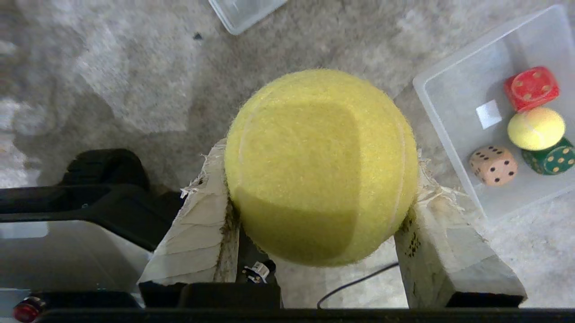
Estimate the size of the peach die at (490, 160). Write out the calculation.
Actual size: about 6.7 cm
Endpoints: (482, 147), (504, 183)
Size in the image = sqrt((504 - 482)^2 + (183 - 147)^2) = 42 px
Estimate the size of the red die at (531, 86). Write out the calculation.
Actual size: about 5.4 cm
Endpoints: (524, 70), (539, 105)
Size in the image = sqrt((539 - 524)^2 + (105 - 70)^2) = 38 px
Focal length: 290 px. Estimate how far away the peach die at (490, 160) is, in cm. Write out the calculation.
Depth = focal length * actual size / size in the image = 290 * 6.7 / 42 = 46.3 cm
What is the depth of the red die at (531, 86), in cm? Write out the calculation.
Depth = focal length * actual size / size in the image = 290 * 5.4 / 38 = 41.2 cm
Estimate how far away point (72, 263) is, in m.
0.299
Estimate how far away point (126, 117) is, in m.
0.498
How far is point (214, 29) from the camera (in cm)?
43.8
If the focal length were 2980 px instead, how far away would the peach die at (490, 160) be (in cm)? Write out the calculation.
Depth = focal length * actual size / size in the image = 2980 * 6.7 / 42 = 475.4 cm
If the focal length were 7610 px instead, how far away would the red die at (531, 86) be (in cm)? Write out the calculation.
Depth = focal length * actual size / size in the image = 7610 * 5.4 / 38 = 1081.4 cm
